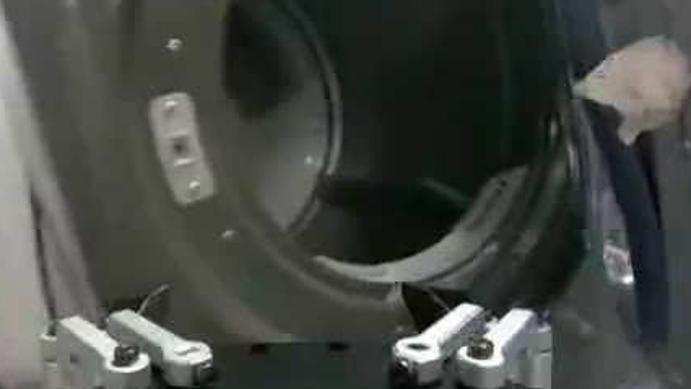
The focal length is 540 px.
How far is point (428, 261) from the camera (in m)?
0.571
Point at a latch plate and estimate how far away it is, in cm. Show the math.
Position in the image: (181, 147)
Edge pixels: (166, 94), (194, 201)
Size in pixels = √((194 − 166)² + (201 − 94)²) = 111 px
Real size ≈ 8.5 cm
Distance from the camera = focal length × real size / size in pixels = 540 × 8.5 / 111 = 41.4 cm
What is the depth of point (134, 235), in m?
0.407
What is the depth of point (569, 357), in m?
0.650
